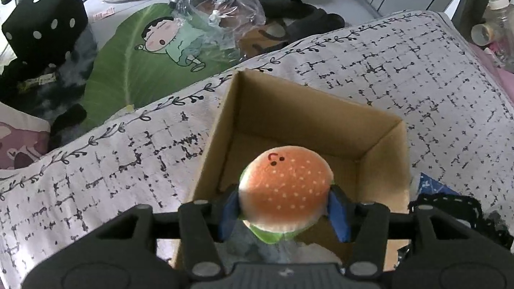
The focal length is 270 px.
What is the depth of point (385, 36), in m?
0.399
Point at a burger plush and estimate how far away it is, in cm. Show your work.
Location: (283, 189)
Endpoints: (261, 154), (308, 227)
Size in pixels = √((308 - 261)² + (227 - 154)²) = 87 px
Real size ≈ 4.3 cm
Distance from the camera = focal length · real size / size in pixels = 270 · 4.3 / 87 = 13.3 cm
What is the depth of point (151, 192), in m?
0.230
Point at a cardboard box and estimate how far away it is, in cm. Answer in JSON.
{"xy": [265, 111], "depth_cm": 24.2}
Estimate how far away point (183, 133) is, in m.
0.263
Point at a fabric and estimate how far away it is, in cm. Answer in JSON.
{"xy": [409, 64], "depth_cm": 38.5}
